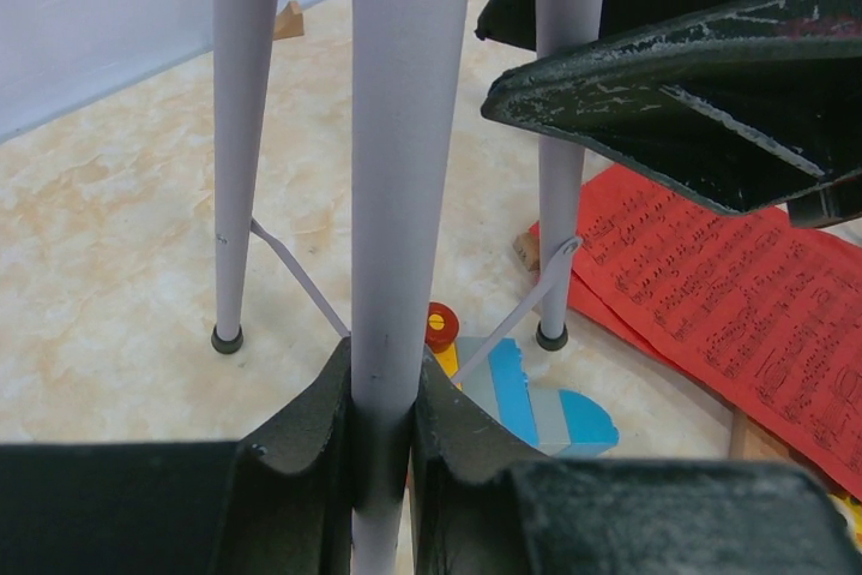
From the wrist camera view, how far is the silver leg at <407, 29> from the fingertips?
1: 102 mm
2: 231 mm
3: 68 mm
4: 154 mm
1
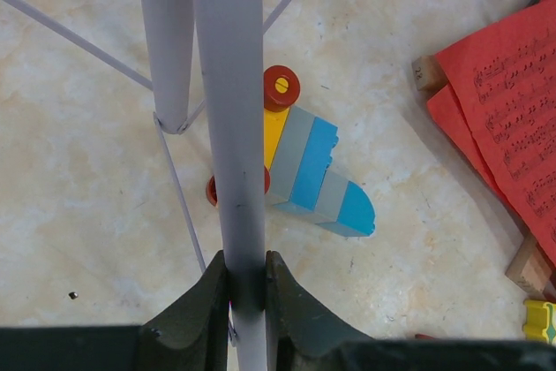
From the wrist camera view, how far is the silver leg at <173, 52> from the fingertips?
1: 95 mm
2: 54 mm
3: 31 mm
1
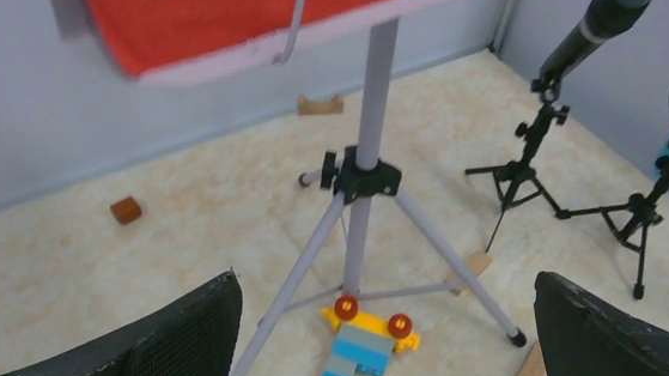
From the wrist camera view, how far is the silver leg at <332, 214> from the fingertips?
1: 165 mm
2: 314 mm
2
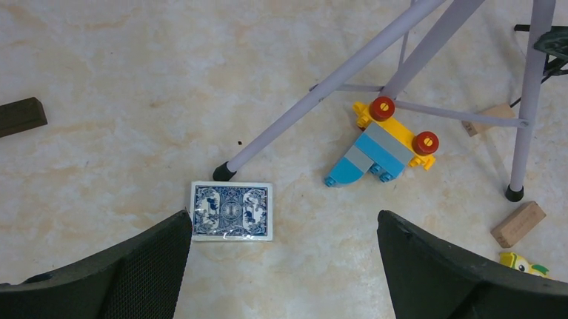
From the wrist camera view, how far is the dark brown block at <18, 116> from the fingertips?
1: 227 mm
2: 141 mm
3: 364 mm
3
